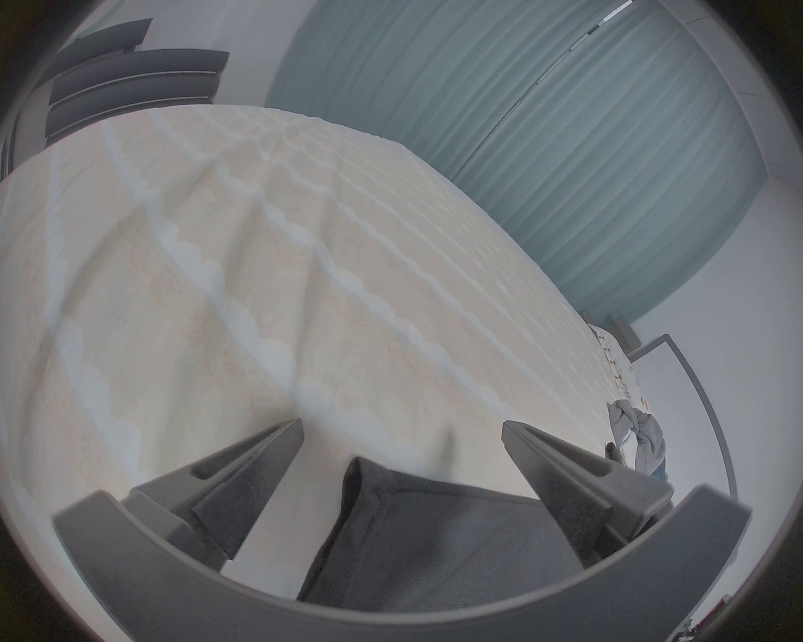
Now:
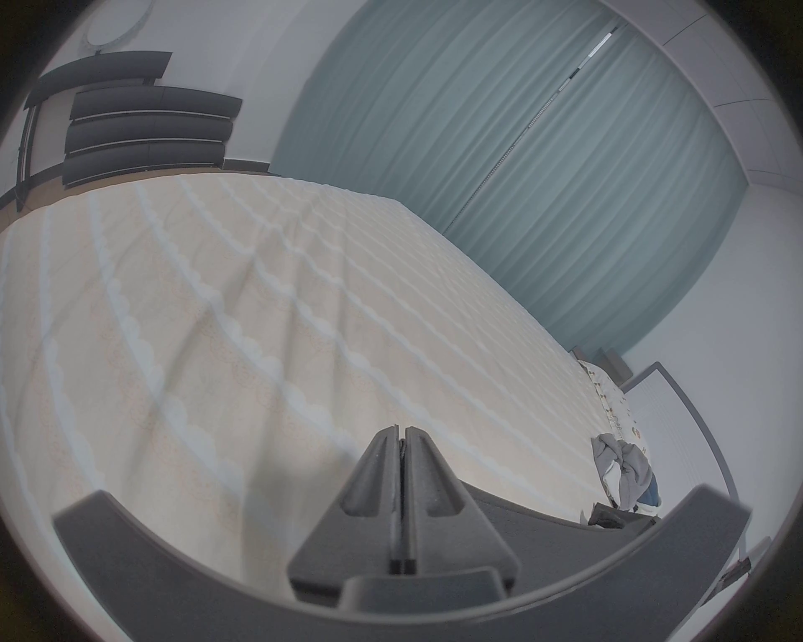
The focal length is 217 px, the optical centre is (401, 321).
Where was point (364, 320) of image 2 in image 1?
[358, 234]
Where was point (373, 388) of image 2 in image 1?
[369, 318]
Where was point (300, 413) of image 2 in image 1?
[243, 347]
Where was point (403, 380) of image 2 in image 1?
[413, 312]
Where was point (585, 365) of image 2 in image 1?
[595, 329]
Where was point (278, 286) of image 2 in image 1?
[242, 189]
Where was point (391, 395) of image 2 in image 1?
[396, 329]
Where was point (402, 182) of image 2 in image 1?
[406, 127]
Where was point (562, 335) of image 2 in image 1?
[572, 297]
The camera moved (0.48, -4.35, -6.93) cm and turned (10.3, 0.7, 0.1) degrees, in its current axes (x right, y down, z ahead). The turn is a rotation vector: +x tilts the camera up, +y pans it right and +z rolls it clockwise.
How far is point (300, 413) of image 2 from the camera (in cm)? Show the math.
In image 1: (243, 347)
Lens distortion: too large to triangulate
Depth by eye ≈ 15.1 cm
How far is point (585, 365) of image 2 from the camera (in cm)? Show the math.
In image 1: (595, 329)
Lens distortion: too large to triangulate
Depth by eye ≈ 113.9 cm
